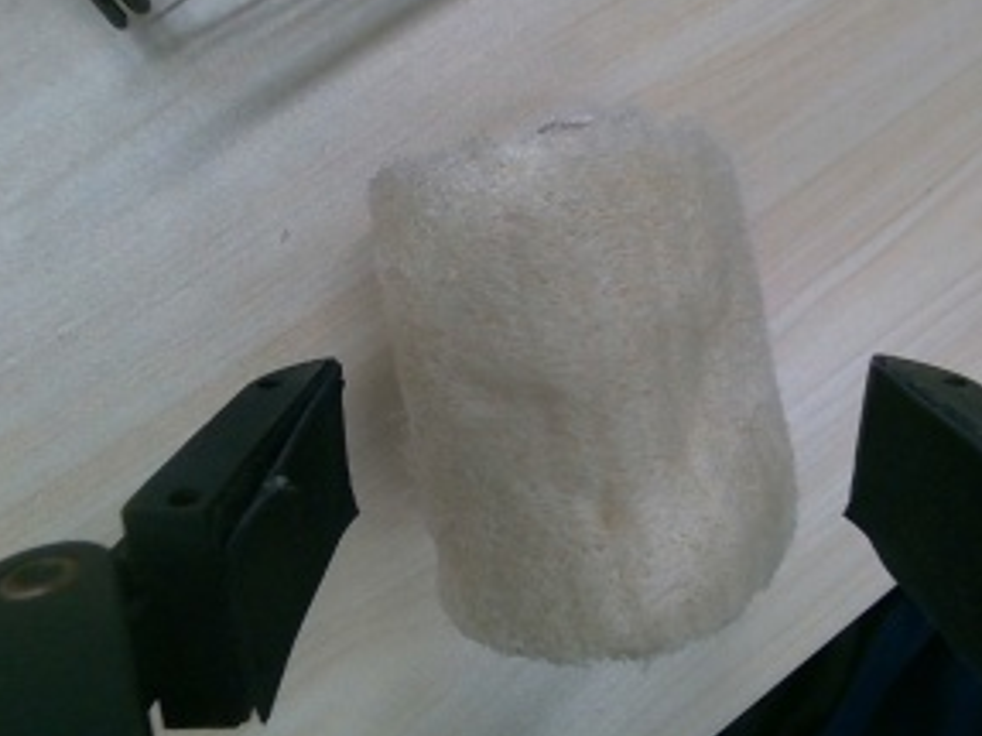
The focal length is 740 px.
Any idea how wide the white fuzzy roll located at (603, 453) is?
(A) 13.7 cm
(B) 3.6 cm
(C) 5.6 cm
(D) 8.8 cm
(C)
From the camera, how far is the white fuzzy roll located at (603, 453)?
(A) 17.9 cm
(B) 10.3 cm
(B)
